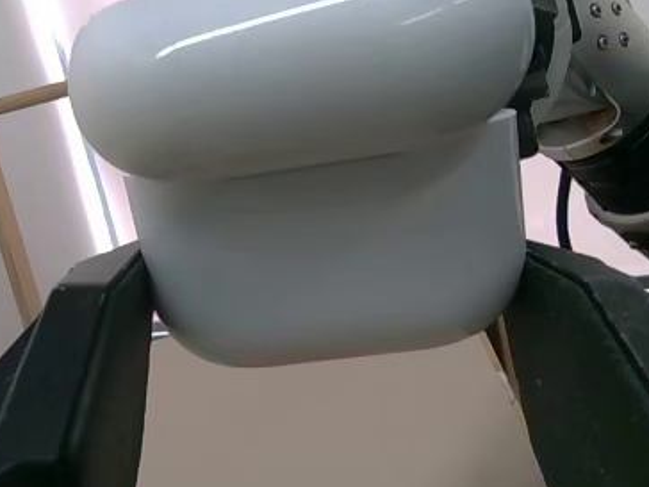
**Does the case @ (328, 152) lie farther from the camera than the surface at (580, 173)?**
nope

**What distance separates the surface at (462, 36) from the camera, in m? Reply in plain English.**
In this image, the depth of the surface at (462, 36) is roughly 0.072 metres.

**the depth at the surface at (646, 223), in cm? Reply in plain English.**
The depth of the surface at (646, 223) is 31.0 centimetres.

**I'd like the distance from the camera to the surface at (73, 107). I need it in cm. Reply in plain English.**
Looking through the camera, the surface at (73, 107) is about 7.6 centimetres away.

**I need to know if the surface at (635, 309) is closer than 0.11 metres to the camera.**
yep

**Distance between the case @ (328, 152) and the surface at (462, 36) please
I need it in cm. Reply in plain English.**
From the case @ (328, 152) to the surface at (462, 36) it is 1.9 centimetres.

